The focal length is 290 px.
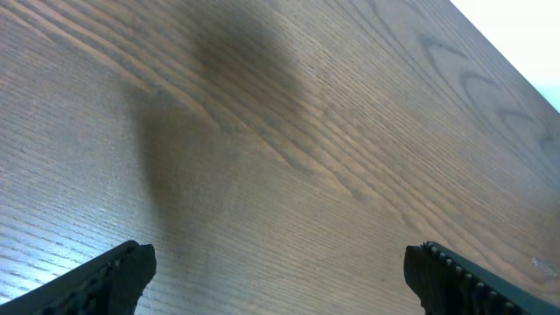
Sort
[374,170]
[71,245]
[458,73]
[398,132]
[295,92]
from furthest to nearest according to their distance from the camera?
[458,73]
[398,132]
[374,170]
[295,92]
[71,245]

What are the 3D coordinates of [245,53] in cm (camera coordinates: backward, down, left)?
(-27.5, -10.0, 3.6)

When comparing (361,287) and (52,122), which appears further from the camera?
(361,287)

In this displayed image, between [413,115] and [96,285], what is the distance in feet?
1.25

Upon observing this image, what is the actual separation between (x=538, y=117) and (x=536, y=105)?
0.076 ft

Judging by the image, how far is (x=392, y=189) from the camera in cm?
34.3

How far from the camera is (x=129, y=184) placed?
22.2 centimetres

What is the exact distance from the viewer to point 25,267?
190mm

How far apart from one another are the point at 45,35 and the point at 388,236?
371mm

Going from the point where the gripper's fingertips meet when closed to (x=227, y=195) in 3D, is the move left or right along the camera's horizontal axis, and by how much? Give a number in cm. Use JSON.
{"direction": "left", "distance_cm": 4.8}

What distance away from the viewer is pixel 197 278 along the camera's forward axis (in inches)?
9.33

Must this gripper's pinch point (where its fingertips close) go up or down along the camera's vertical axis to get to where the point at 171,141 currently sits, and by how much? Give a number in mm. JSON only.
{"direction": "up", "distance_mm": 47}

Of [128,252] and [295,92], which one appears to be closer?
[128,252]

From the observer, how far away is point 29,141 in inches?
7.75

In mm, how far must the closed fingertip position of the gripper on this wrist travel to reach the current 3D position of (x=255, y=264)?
179

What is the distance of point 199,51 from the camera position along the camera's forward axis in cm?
25.5

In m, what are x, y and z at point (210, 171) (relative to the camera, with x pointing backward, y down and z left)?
(-0.250, 0.012, 0.063)

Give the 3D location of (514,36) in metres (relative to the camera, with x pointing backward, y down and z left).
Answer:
(-0.448, -0.193, -0.369)

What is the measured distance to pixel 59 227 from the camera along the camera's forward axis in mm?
200

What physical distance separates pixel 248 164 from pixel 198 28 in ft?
0.43

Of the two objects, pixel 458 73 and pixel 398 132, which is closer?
pixel 398 132

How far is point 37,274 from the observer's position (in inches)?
7.58

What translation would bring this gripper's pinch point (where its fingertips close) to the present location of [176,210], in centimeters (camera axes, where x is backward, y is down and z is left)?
(-14.0, 1.0, 8.7)

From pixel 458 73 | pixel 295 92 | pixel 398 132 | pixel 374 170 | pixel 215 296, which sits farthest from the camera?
pixel 458 73

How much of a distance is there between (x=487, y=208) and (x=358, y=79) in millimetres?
293

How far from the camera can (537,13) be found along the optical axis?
0.41 meters

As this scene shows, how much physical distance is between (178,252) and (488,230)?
43.9 centimetres
